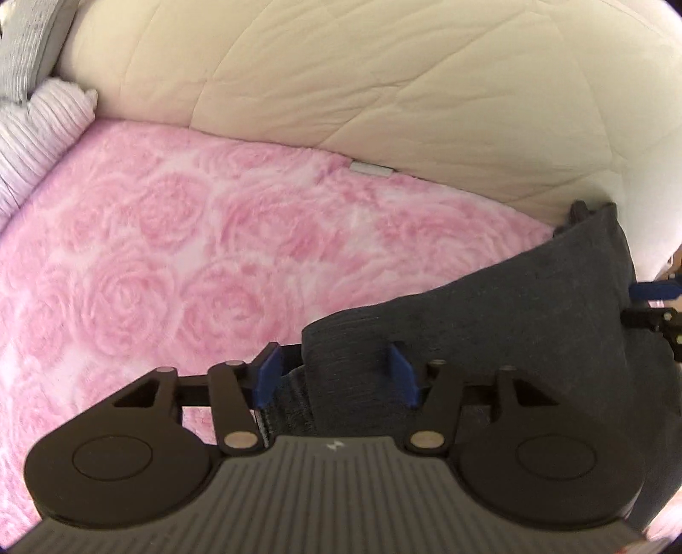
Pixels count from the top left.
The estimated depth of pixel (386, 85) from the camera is 25.6 centimetres.
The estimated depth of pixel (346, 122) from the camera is 30.3 centimetres.
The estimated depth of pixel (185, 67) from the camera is 31.3 centimetres.
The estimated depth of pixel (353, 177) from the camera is 32.9 centimetres.
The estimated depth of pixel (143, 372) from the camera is 23.5 centimetres.
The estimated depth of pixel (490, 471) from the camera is 4.9 centimetres.
